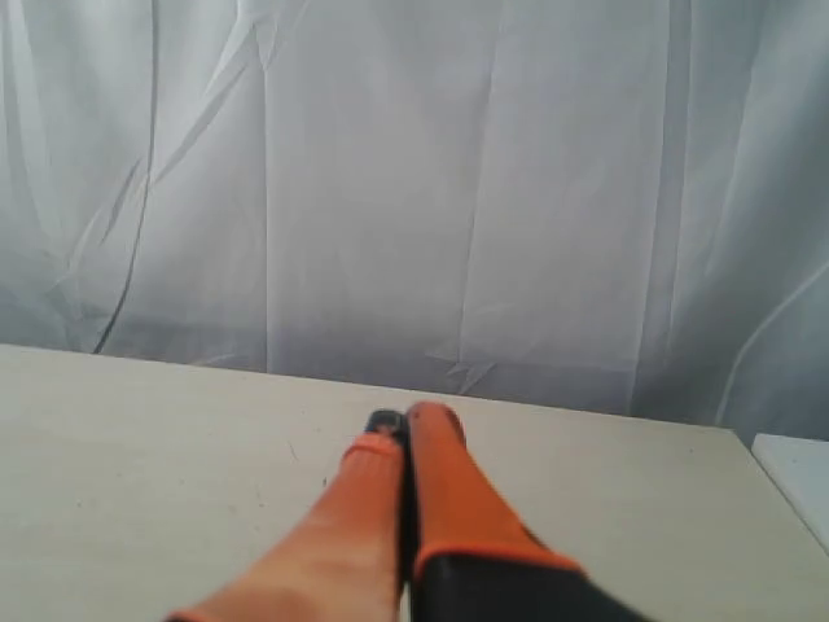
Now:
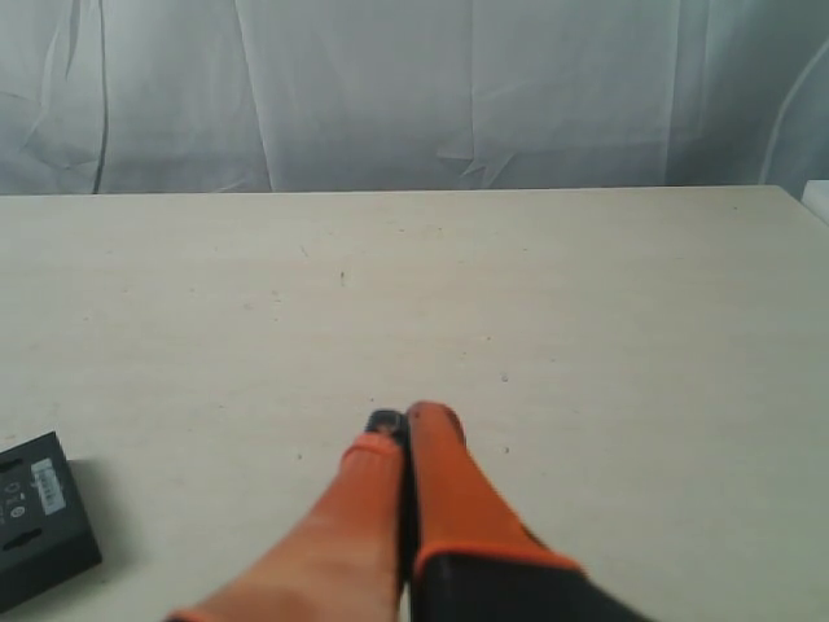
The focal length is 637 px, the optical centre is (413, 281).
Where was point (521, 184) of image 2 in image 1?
[499, 390]
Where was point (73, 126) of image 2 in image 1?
[94, 286]
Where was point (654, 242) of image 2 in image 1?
[615, 484]
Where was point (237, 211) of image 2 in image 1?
[234, 394]
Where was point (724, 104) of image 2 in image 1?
[686, 348]
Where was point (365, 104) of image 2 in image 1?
[367, 303]
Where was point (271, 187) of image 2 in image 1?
[267, 361]
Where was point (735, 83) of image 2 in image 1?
[696, 332]
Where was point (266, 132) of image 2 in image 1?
[272, 314]
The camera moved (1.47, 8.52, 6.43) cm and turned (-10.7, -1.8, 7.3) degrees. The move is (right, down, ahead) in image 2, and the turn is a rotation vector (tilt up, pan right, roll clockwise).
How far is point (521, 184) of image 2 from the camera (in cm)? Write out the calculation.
Match in image 1: (499, 390)
Lens distortion: small
With the camera's turn undone = (499, 390) rotated by (10.7, 1.8, -7.3) degrees = (524, 258)
Parallax in y = 258 − 184 = 74 px
Pixels from centre = 258 − 281 = -23 px
Depth = (focal length × move down − pixels from centre × move ahead) / parallax = (637 × 8.52 − (-23) × 6.43) / 74 = (5427.24 − (-147.89)) / 74 = 5575.13 / 74 = 75.3 cm
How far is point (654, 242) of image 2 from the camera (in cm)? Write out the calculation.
Match in image 1: (615, 484)
Lens distortion: small
With the camera's turn undone = (615, 484) rotated by (10.7, 1.8, -7.3) degrees = (646, 333)
Parallax in y = 333 − 242 = 91 px
Pixels from centre = 333 − 281 = 52 px
Depth = (focal length × move down − pixels from centre × move ahead) / parallax = (637 × 8.52 − 52 × 6.43) / 91 = (5427.24 − 334.36) / 91 = 5092.88 / 91 = 56.0 cm
